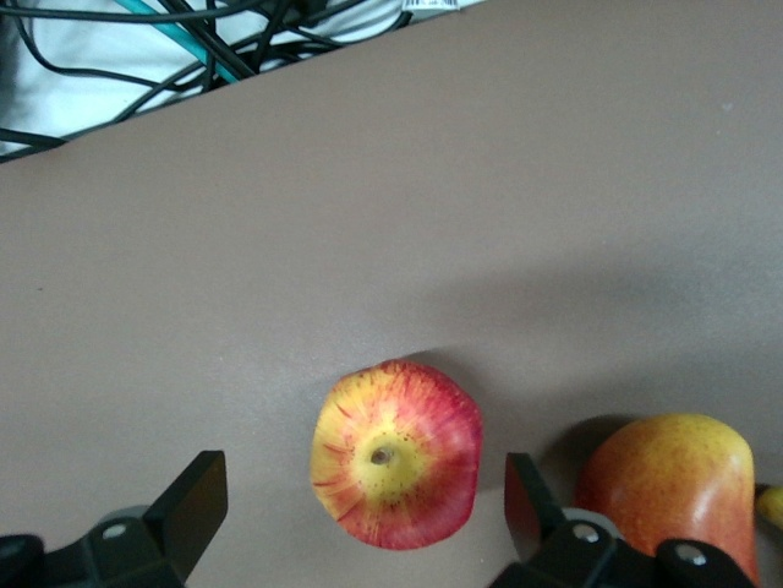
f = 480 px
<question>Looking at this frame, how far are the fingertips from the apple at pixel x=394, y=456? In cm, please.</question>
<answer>1.4</answer>
